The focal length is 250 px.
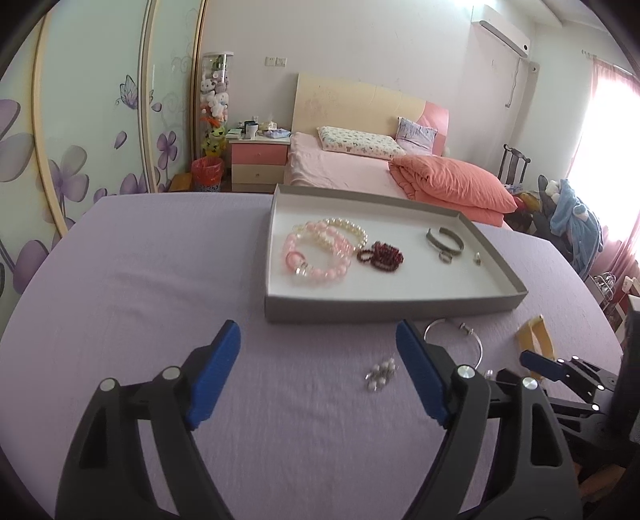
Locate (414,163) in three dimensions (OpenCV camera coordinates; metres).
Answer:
(0.520, -0.532, 1.197)

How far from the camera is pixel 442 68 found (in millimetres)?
1586

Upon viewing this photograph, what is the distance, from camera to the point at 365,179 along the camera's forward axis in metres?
1.324

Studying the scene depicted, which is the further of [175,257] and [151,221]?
[151,221]

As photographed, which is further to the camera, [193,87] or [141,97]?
[193,87]

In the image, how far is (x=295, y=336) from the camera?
0.645 ft

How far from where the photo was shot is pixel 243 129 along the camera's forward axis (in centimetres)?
171.4

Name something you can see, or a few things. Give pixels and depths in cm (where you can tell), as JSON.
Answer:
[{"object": "lilac cloth", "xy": [140, 280], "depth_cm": 20.6}, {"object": "pearl bracelet", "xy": [352, 228]}, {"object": "dark red bead bracelet", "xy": [380, 256]}]

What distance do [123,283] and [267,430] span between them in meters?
0.204

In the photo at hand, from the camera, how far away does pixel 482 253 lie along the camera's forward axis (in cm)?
33.1

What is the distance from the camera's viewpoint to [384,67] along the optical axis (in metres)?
1.606

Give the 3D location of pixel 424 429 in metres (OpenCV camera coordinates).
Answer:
(0.080, 0.129, 0.143)

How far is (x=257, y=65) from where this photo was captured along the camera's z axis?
1.499 meters

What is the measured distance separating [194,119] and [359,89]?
1.430 metres

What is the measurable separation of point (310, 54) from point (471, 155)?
202.4 cm

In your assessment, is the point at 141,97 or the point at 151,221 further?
the point at 141,97

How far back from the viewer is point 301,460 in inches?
4.76

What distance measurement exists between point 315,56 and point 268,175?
3.715ft
